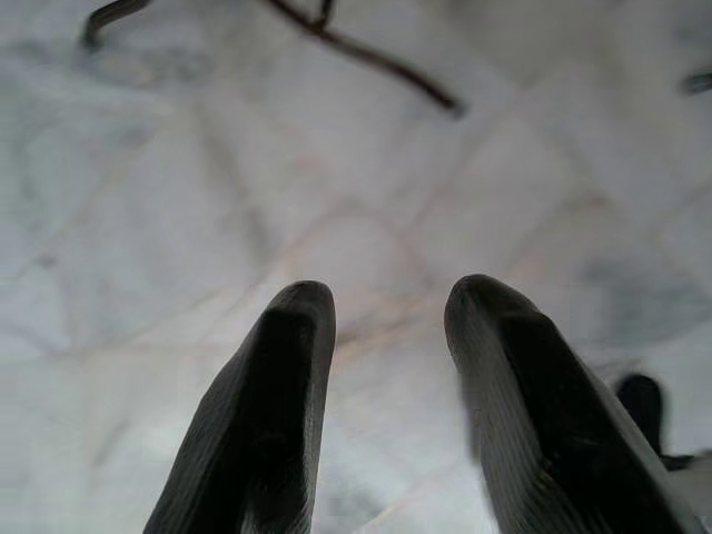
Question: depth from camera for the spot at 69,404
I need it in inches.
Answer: Around 30.4 inches

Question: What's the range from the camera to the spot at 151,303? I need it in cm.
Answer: Around 77.6 centimetres

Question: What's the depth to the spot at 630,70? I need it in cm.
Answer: Around 78.1 centimetres

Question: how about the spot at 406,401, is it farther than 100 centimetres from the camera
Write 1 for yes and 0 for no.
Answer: 0

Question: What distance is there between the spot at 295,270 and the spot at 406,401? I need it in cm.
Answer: Around 26.5 centimetres

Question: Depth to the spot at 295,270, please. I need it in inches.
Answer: Around 28.8 inches

